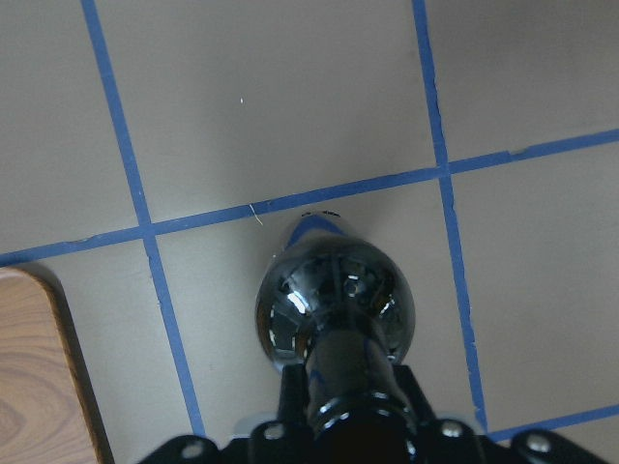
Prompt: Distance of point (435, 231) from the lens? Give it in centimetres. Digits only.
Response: 36.9

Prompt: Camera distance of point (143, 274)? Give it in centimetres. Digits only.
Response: 36.4

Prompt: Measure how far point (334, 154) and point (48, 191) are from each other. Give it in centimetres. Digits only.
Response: 22.7

